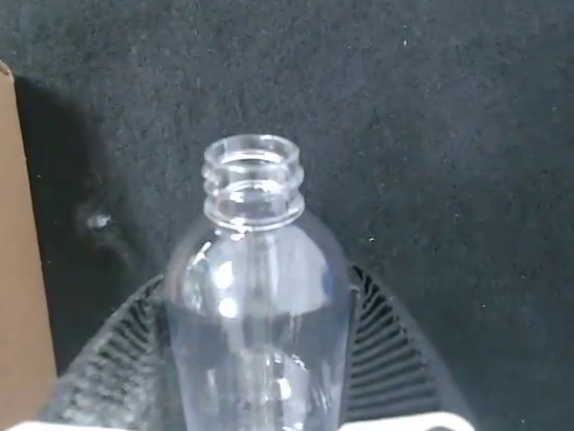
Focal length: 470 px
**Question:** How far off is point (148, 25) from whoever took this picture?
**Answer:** 19.5 cm

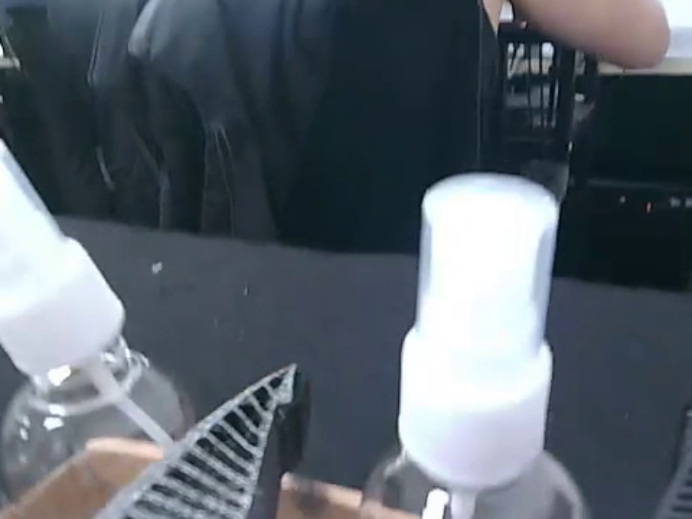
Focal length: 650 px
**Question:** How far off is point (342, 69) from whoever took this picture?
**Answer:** 56.8 cm

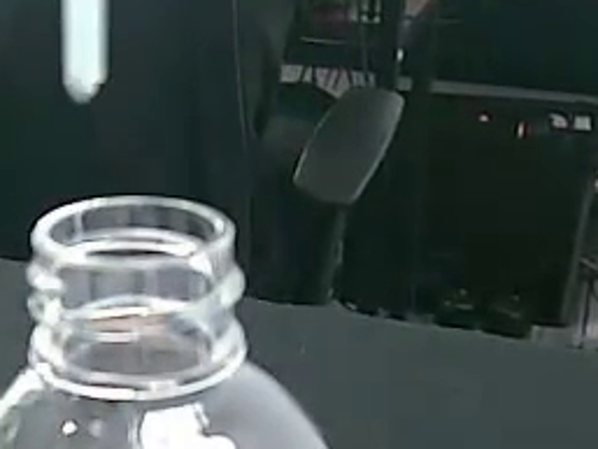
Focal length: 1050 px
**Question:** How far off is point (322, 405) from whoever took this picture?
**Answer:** 41.6 cm

